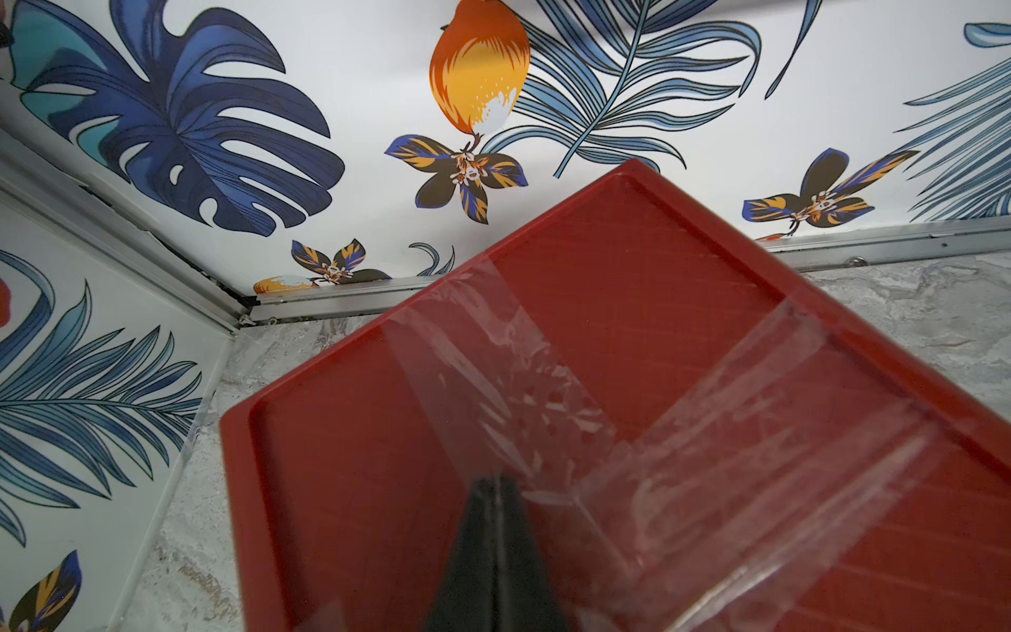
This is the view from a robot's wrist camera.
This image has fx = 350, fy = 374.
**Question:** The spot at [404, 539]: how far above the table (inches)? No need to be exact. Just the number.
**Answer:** 8

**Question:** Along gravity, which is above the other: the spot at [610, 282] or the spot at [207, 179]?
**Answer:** spot at [610, 282]

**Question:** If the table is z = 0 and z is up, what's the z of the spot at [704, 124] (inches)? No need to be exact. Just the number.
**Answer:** 5

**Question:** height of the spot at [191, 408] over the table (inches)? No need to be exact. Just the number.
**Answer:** 0

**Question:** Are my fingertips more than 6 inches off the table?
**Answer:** yes

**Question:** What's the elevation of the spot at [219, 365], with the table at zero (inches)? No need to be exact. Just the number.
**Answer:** 0

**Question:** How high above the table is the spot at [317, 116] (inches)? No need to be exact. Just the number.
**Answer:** 7

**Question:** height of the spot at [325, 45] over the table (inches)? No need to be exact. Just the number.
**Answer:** 9

